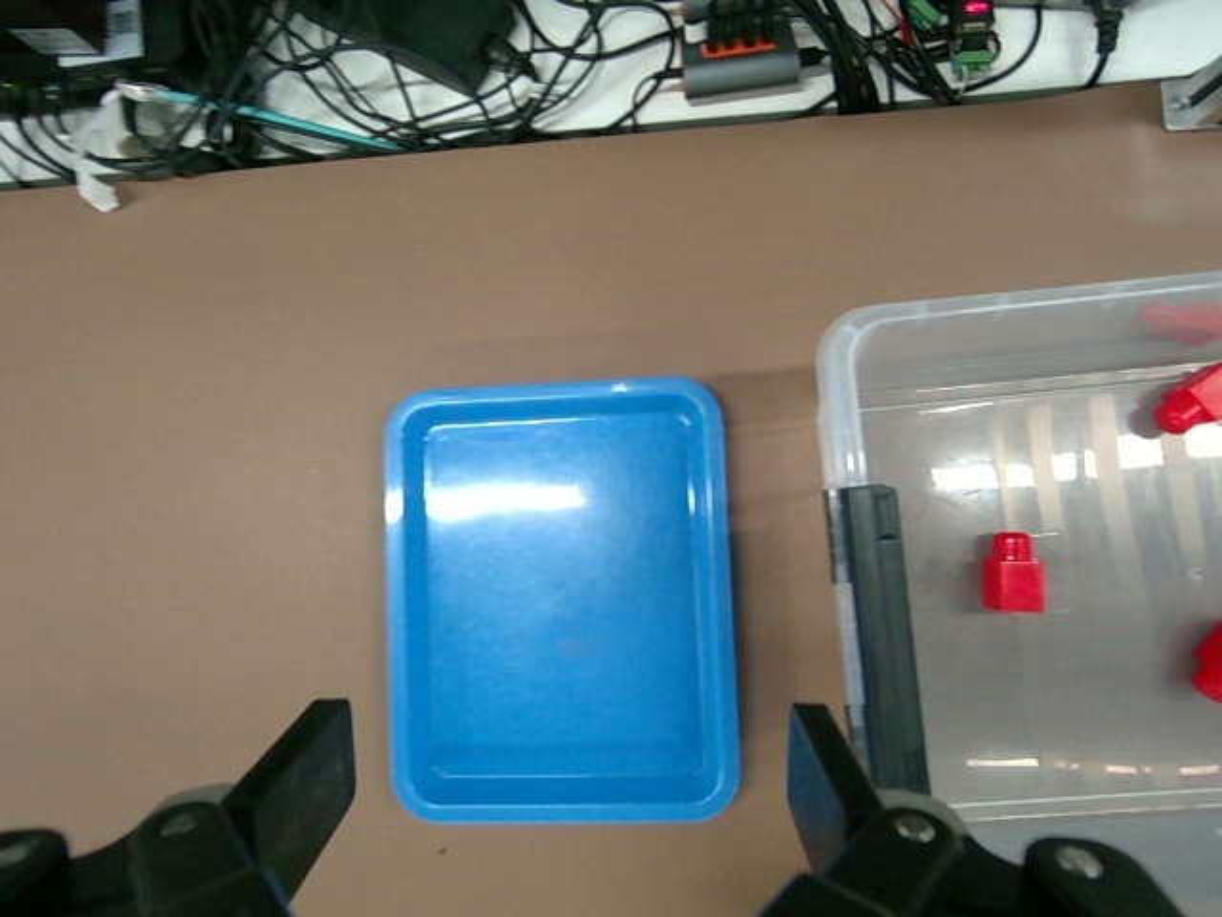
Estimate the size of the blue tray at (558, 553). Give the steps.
Actual size ≈ 33.1 cm
Edges: (549, 387), (567, 820)
Size in pixels = √((567 - 549)² + (820 - 387)²) = 433 px
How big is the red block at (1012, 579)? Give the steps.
Actual size ≈ 5.6 cm
Edges: (1012, 532), (1012, 610)
Size in pixels = 610 - 532 = 78 px
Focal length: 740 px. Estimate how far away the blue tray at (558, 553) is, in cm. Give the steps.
Distance from the camera = focal length × actual size / size in pixels = 740 × 33.1 / 433 = 56.6 cm
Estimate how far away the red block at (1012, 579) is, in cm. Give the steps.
Distance from the camera = focal length × actual size / size in pixels = 740 × 5.6 / 78 = 53.1 cm
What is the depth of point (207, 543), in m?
0.617
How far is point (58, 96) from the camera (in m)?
0.636
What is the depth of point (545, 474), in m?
0.599
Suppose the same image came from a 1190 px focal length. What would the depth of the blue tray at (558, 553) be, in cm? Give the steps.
Distance from the camera = focal length × actual size / size in pixels = 1190 × 33.1 / 433 = 91.0 cm
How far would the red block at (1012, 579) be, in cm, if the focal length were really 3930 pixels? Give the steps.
Distance from the camera = focal length × actual size / size in pixels = 3930 × 5.6 / 78 = 282.2 cm
